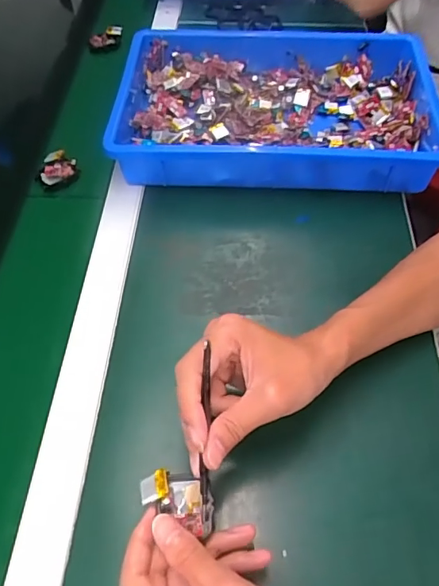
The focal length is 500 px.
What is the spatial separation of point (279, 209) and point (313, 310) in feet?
0.44

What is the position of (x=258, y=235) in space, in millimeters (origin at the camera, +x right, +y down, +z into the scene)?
(42, -62, 536)

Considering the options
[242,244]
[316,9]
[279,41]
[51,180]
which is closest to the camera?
[242,244]

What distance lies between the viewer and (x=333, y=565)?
0.35 meters

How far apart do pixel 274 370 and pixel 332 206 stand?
0.28m

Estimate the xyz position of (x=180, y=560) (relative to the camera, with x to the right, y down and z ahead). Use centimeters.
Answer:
(-2.4, 16.3, 30.3)

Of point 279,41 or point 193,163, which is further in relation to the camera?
point 279,41

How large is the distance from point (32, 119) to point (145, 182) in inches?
32.57

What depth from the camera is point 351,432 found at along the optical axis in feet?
1.34

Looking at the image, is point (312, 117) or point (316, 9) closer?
point (312, 117)

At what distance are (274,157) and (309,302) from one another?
157 millimetres

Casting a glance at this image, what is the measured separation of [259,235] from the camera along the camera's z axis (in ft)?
1.76

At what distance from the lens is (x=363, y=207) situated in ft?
1.84

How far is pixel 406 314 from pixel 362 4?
1.780 ft

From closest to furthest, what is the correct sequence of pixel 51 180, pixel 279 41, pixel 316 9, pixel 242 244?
pixel 242 244 → pixel 51 180 → pixel 279 41 → pixel 316 9

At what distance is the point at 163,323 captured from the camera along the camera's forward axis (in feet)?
1.54

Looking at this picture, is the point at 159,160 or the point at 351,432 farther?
the point at 159,160

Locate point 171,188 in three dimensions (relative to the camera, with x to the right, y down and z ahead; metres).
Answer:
(-0.056, -0.121, 0.570)

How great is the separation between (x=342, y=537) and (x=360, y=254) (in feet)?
0.92

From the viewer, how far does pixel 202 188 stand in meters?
0.57

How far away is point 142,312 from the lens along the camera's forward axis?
0.46m

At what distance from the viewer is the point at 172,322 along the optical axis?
471 mm

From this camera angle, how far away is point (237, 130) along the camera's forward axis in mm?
588
